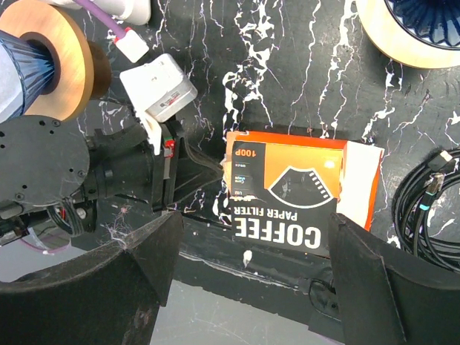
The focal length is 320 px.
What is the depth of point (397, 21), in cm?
19.0
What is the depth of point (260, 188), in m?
0.390
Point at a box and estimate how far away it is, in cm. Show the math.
Pixel: (297, 178)
Edge pixels: (227, 183), (373, 203)
Apparent size = √((373 − 227)² + (203 − 183)²) = 147 px
Real size ≈ 17.5 cm
Depth = focal length × real size / apparent size = 320 × 17.5 / 147 = 38.1 cm
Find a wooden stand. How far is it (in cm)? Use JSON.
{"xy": [35, 21], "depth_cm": 31.3}
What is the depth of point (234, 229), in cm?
41.6
